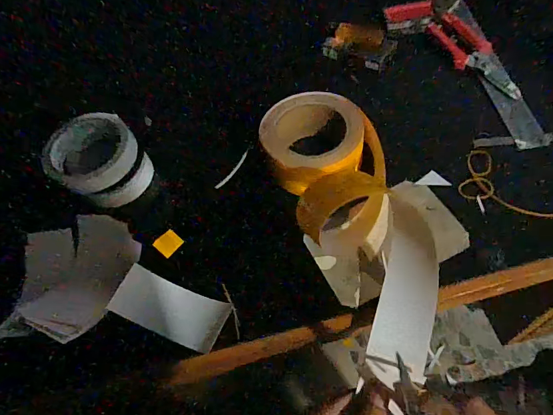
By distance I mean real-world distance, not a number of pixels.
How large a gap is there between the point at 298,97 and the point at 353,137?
0.270 ft

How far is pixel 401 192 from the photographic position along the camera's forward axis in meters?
0.42

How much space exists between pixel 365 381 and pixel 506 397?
90.0 centimetres

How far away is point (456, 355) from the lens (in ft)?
3.35

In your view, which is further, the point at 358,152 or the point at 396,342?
the point at 358,152

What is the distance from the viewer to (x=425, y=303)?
12.48 inches

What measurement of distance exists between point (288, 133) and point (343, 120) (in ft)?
0.21

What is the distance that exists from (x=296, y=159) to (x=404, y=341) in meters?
0.22

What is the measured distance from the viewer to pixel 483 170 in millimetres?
421

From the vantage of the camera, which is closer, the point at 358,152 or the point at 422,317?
the point at 422,317

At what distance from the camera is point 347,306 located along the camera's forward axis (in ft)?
1.20

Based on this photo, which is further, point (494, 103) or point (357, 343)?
point (494, 103)

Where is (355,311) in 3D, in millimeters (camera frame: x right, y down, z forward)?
(78, 100, 361)

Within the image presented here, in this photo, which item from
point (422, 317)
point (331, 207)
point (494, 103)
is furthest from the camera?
point (494, 103)

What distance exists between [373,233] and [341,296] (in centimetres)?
7.6

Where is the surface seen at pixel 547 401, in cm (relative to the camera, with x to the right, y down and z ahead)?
(68.3, 48.8, 90.1)

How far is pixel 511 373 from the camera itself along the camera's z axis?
3.154ft

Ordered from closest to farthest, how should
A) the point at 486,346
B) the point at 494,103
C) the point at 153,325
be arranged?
the point at 153,325 → the point at 494,103 → the point at 486,346

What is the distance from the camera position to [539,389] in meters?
0.92

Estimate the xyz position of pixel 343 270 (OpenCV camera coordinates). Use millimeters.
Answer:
(70, 65, 389)

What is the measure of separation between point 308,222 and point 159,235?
169 millimetres

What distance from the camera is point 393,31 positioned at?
569mm

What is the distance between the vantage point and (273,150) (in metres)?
0.44
